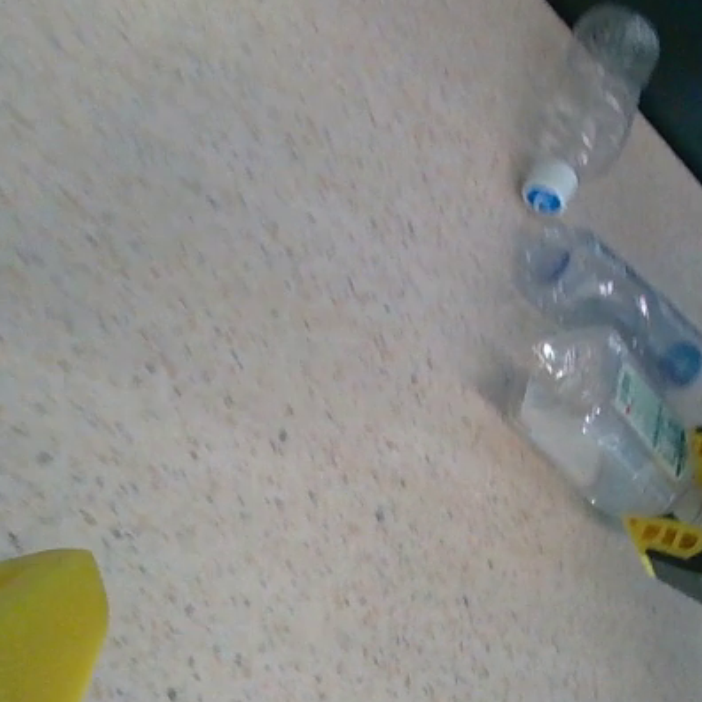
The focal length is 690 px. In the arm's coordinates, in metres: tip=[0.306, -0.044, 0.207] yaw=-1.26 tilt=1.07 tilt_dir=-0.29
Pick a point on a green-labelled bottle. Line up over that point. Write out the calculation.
Green-labelled bottle: pixel (610, 428)
Where the gripper would land: (23, 575)
Gap right in the picture ≈ 0.258 m
Gap up in the picture ≈ 0.078 m
Picture right, in the arm's axes = (cos(yaw), sin(yaw)) = (cos(-1.26), sin(-1.26)) = (0.306, -0.952)
Picture up, in the arm's axes = (-sin(yaw), cos(yaw)) = (0.952, 0.306)
Move = gap right × picture right + gap up × picture up = 0.258 × (0.306, -0.952) + 0.078 × (0.952, 0.306) = (0.153, -0.222) m
Target = tip + move = (0.306, -0.044) + (0.153, -0.222) = (0.459, -0.266) m
Distance to move = √(0.153² + (-0.222)²) = 0.270 m
Lined up before moving (within 0.02 m)? 0.270 ≥ 0.02, so no
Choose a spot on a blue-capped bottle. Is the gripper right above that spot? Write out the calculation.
Blue-capped bottle: pixel (603, 289)
Where the gripper would land: (23, 575)
Gap right in the picture ≈ 0.293 m
Gap up in the picture ≈ 0.175 m
Picture right, in the arm's axes = (cos(yaw), sin(yaw)) = (cos(-1.26), sin(-1.26)) = (0.306, -0.952)
Picture up, in the arm's axes = (-sin(yaw), cos(yaw)) = (0.952, 0.306)
Move = gap right × picture right + gap up × picture up = 0.293 × (0.306, -0.952) + 0.175 × (0.952, 0.306) = (0.256, -0.225) m
Target = tip + move = (0.306, -0.044) + (0.256, -0.225) = (0.562, -0.269) m
Distance to move = √(0.256² + (-0.225)²) = 0.341 m
Lined up (within 0.02 m)? 0.341 ≥ 0.02, so no
